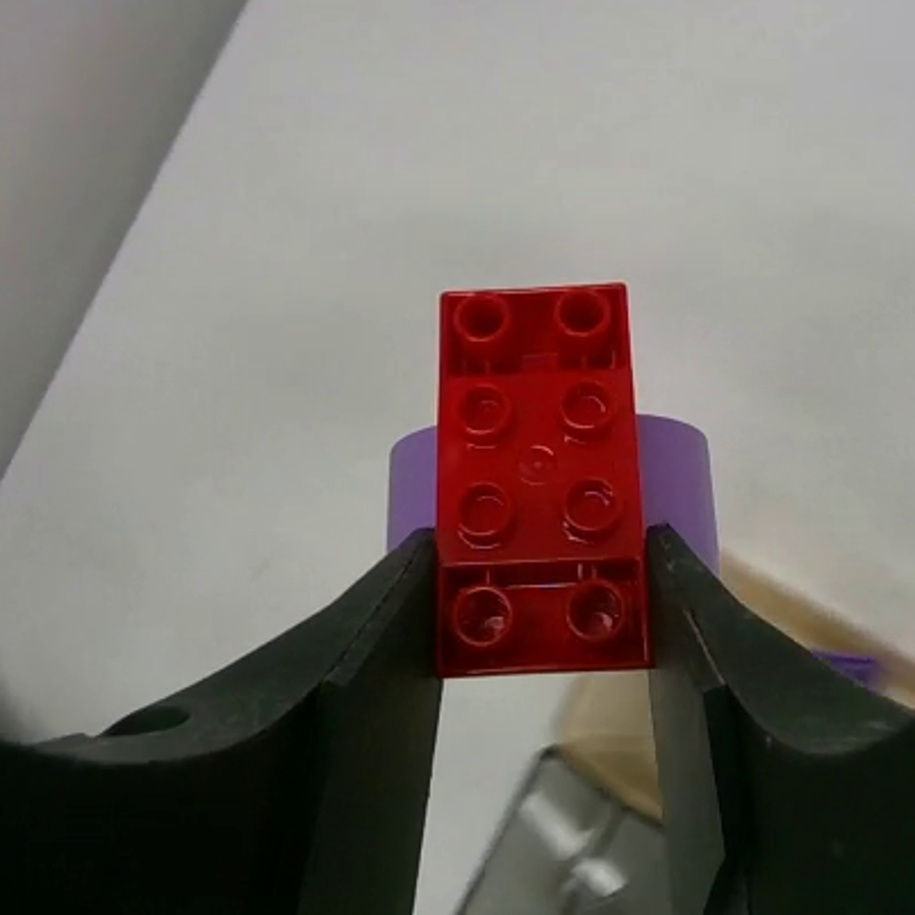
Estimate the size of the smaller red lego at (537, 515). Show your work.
Actual size ≈ 5.9 cm
Opposite edges: (529, 290), (544, 670)
Size in pixels = √((544 - 529)² + (670 - 290)²) = 380 px
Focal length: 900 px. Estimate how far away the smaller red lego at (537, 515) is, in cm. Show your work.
Distance from the camera = focal length × actual size / size in pixels = 900 × 5.9 / 380 = 14.0 cm
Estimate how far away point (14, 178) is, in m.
0.642
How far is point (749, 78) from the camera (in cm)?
39.8
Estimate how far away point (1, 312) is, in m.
0.669
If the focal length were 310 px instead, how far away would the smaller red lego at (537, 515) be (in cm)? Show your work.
Distance from the camera = focal length × actual size / size in pixels = 310 × 5.9 / 380 = 4.8 cm
